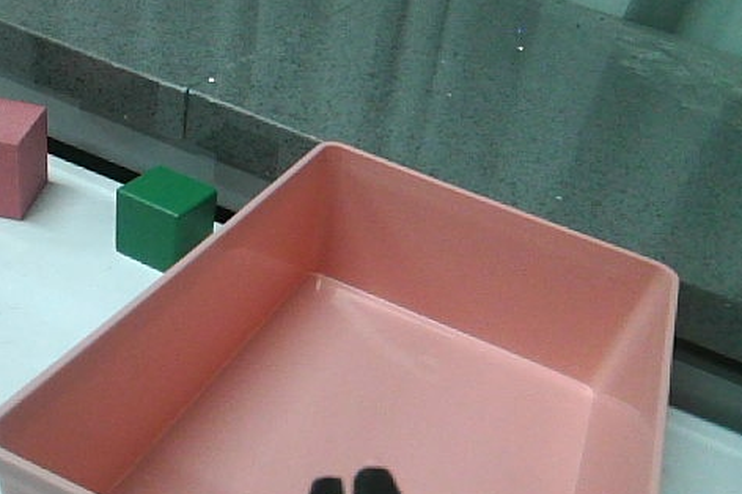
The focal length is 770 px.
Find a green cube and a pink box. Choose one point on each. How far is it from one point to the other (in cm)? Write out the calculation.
Green cube: pixel (164, 206), depth ~ 50.7 cm
Pink box: pixel (376, 317), depth ~ 53.2 cm
Difference across the image ~ 15.8 cm
Depth difference = 53.2 - 50.7 = 2.5 cm
Total distance = sqrt(difference across the image**2 + depth difference**2) = sqrt(15.8**2 + 2.5**2) = 16.0 cm
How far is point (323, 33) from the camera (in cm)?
70.0
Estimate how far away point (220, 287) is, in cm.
40.2
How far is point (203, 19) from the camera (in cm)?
66.0
